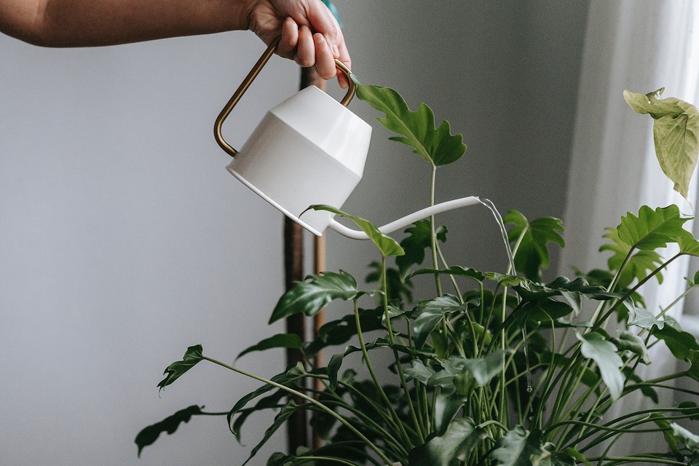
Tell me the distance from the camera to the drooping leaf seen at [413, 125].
942 mm
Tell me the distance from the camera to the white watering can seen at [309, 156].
821 mm
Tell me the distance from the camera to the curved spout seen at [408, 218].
888 mm
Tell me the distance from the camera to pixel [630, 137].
1206 mm
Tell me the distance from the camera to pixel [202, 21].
1035 mm
